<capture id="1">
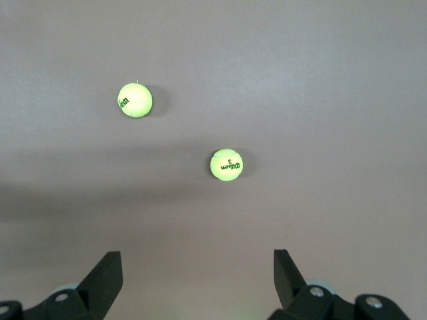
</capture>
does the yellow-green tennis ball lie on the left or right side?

Left

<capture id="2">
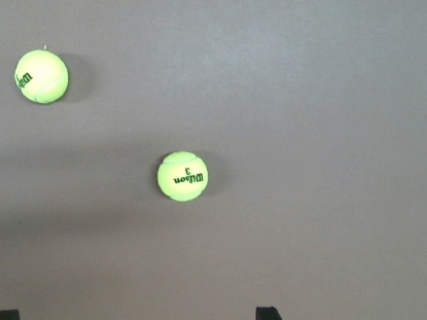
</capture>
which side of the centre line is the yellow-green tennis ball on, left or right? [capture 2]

Left

